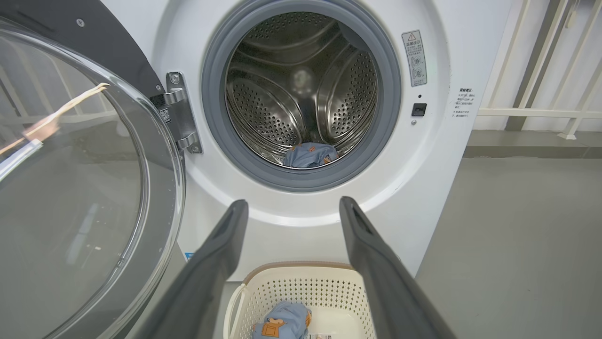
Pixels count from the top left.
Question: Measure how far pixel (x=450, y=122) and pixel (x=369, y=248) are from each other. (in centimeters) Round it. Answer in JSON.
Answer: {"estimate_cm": 38}

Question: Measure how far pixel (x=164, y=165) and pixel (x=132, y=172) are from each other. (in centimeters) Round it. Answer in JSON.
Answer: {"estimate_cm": 4}

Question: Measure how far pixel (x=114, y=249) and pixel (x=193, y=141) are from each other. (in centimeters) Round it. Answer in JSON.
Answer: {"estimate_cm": 19}

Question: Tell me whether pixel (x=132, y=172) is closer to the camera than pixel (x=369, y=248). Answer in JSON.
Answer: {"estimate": false}

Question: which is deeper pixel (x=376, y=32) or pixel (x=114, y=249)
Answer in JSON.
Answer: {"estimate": "pixel (x=376, y=32)"}

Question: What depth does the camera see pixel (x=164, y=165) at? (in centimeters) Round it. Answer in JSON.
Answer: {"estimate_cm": 26}

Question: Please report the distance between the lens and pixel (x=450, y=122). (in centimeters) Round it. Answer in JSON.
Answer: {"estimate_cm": 36}

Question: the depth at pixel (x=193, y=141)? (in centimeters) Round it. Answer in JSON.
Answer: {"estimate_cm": 39}

